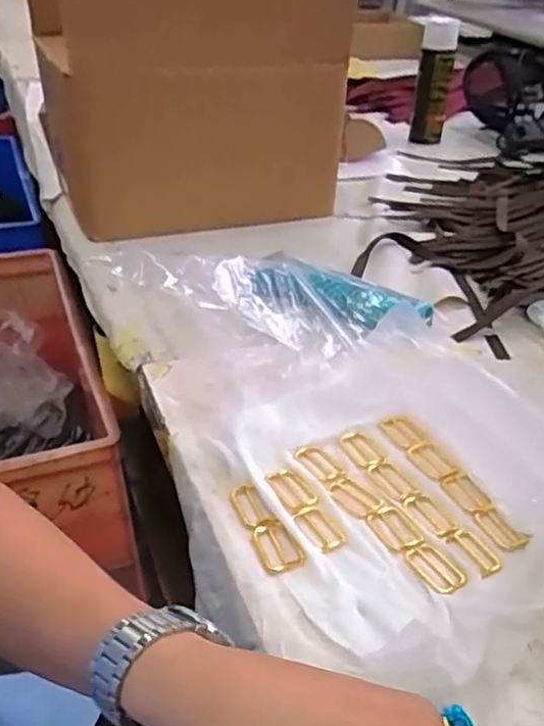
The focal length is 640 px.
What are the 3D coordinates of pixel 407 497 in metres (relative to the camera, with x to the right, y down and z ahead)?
(0.111, 0.112, 0.510)

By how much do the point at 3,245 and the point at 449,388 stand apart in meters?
1.519

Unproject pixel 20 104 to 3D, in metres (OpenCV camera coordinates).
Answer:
(-0.634, -0.616, 1.832)

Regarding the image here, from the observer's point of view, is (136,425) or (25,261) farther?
(25,261)

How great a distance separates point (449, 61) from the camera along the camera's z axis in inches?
52.31

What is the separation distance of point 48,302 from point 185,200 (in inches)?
30.58

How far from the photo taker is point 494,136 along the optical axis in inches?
57.03

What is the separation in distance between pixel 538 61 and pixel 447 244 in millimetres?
819

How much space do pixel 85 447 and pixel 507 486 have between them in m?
0.766

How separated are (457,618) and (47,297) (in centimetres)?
157.0

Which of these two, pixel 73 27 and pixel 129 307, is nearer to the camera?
pixel 129 307

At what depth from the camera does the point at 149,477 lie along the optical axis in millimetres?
1291

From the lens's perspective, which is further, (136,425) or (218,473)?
(136,425)

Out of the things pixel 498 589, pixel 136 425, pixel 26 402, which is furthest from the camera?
pixel 26 402

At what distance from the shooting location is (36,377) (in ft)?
5.341

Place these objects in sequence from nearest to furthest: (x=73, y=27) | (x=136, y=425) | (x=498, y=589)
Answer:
1. (x=498, y=589)
2. (x=73, y=27)
3. (x=136, y=425)

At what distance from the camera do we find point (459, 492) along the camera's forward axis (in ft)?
1.730

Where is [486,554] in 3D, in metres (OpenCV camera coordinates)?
(0.162, 0.146, 0.461)

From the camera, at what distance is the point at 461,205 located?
3.729 ft

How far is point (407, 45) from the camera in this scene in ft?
6.869

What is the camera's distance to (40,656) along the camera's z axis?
293 millimetres

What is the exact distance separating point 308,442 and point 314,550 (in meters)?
0.133

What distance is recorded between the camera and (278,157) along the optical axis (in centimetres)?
107.4
